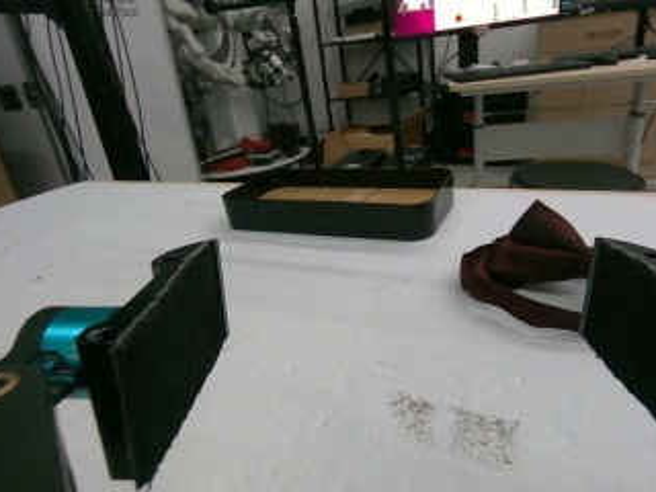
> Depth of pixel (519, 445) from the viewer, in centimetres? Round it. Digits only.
16
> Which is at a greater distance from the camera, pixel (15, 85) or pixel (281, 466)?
pixel (15, 85)
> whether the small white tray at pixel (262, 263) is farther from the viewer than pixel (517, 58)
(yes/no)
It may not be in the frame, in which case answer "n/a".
n/a
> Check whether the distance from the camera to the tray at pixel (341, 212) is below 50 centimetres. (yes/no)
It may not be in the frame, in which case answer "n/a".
yes
